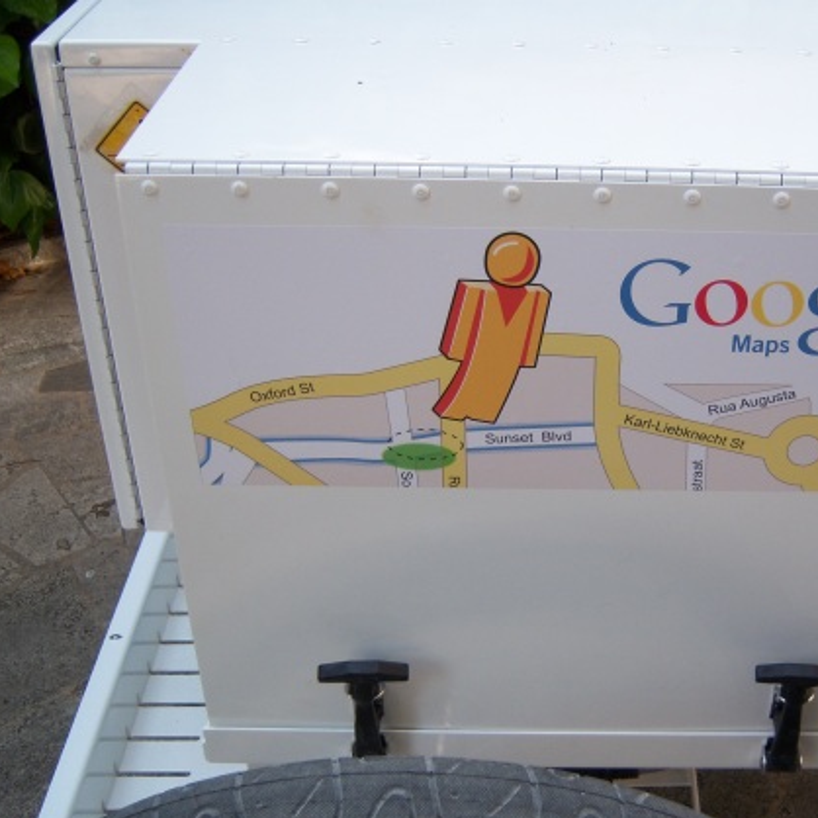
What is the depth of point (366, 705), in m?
0.904
